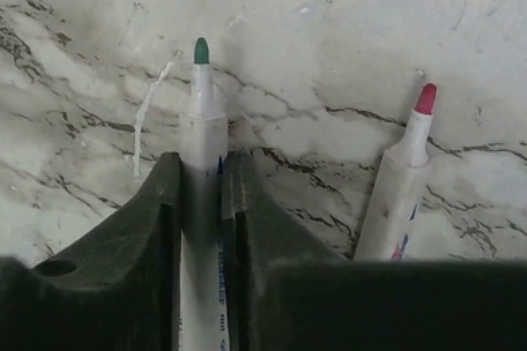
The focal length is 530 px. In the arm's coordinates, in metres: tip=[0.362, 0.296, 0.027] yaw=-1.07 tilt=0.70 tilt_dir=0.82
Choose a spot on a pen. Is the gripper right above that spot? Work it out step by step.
Pen: at (204, 348)
Spot straight below the gripper: (207, 163)
Error right in the picture ≈ 0.004 m
Error up in the picture ≈ -0.044 m
Picture right, in the arm's axes = (cos(yaw), sin(yaw)) = (cos(-1.07), sin(-1.07)) = (0.480, -0.877)
Picture up, in the arm's axes = (-sin(yaw), cos(yaw)) = (0.877, 0.480)
Move = error right * picture right + error up * picture up = 0.004 * (0.480, -0.877) + (-0.044) * (0.877, 0.480) = (-0.037, -0.025) m
Goal = tip + move = (0.362, 0.296) + (-0.037, -0.025) = (0.325, 0.271) m
Distance to move = sqrt((-0.037)^2 + (-0.025)^2) = 0.045 m
Lined up (within 0.02 m)? 0.045 >= 0.02, so no
